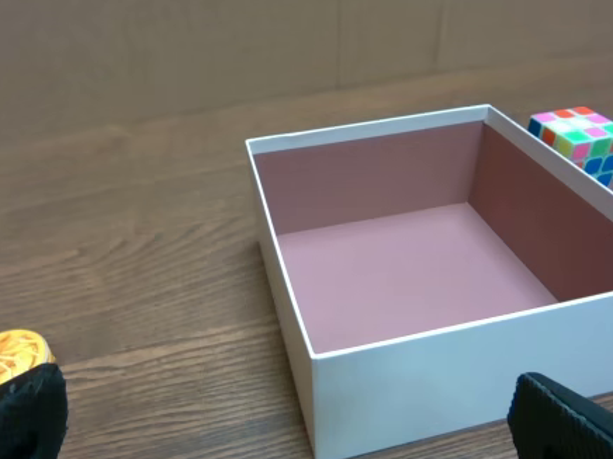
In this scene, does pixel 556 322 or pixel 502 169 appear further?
pixel 502 169

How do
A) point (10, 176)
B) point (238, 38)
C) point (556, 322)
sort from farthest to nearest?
point (238, 38) > point (10, 176) > point (556, 322)

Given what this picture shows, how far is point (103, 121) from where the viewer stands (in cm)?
55.1

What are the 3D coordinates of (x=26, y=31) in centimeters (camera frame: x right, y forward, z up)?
(-29.8, 46.9, 21.1)

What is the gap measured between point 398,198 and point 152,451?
0.26m

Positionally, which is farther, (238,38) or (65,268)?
(238,38)

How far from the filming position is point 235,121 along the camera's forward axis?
1.809ft

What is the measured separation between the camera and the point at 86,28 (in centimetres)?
48.5

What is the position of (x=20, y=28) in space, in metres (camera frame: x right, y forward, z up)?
(-0.302, 0.466, 0.213)

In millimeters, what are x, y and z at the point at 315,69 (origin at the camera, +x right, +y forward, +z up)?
(11, 593, 208)

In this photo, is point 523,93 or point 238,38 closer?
point 238,38

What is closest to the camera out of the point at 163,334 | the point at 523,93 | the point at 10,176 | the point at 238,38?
the point at 163,334

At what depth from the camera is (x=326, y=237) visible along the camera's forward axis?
0.37 meters

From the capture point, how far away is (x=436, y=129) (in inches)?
13.63

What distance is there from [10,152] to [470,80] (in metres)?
0.59

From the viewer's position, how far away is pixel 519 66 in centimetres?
65.9

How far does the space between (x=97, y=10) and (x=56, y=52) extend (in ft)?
0.22

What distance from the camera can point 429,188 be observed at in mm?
381

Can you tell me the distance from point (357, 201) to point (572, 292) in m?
0.16

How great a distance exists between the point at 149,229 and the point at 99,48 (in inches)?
9.87

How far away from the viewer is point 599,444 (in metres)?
0.07

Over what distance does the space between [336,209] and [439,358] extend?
19.1 centimetres

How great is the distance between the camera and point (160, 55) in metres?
0.53
